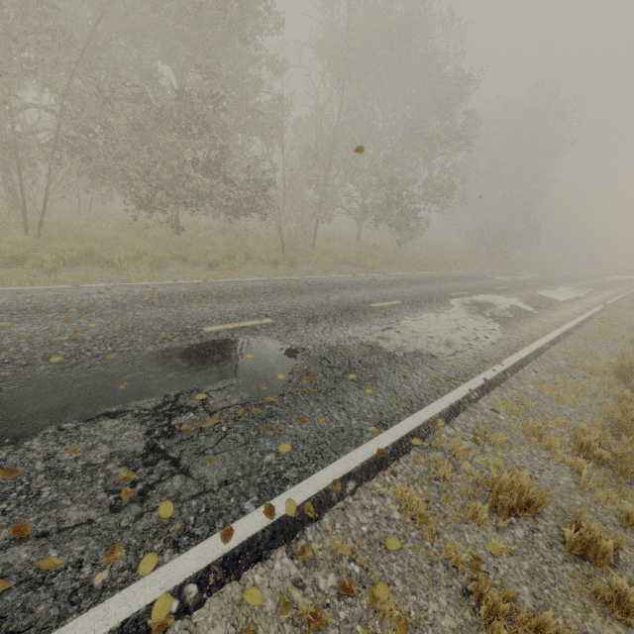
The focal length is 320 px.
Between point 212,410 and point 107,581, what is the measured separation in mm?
1828

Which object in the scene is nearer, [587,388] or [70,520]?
[70,520]

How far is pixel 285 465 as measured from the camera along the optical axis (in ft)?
10.8

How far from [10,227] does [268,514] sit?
14272 mm

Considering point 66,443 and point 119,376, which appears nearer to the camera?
point 66,443

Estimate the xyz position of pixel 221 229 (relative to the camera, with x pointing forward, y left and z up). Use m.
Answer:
(18.98, 5.72, 5.25)

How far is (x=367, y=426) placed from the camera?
162 inches

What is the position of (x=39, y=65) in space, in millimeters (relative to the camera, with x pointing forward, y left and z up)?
(10625, 9313, 8417)

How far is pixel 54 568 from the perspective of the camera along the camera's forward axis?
2.14 m

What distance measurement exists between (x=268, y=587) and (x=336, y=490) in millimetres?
1012

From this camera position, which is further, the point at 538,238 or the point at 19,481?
the point at 538,238

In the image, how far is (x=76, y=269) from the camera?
897cm

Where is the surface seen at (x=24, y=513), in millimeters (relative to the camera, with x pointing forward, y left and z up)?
(2406, 2222, -1493)

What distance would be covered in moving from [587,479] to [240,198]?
1618 cm

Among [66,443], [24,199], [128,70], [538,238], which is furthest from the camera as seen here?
[538,238]

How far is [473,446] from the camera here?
4.32 meters

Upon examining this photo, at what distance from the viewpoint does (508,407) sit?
5.23 metres

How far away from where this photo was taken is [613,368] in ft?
27.1

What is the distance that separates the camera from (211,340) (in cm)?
549

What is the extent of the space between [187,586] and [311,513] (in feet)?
3.64

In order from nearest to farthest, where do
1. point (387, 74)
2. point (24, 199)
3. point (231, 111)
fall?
point (24, 199)
point (231, 111)
point (387, 74)

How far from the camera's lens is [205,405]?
12.8 feet

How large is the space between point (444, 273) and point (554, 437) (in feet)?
49.7
